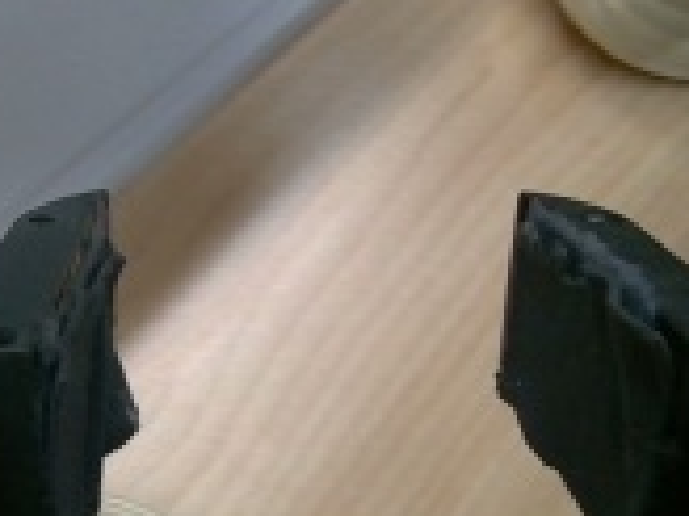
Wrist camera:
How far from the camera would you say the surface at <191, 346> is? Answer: 24.3 centimetres
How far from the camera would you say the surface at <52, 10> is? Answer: 27.5 centimetres
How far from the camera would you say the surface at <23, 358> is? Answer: 7.1 centimetres
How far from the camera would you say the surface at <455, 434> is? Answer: 25.0 centimetres
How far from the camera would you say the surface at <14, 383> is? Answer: 7.2 centimetres
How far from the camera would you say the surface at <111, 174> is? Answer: 25.4 centimetres
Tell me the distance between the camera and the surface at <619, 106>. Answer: 32.2 centimetres
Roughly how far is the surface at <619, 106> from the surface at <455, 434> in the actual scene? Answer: 13.7 centimetres
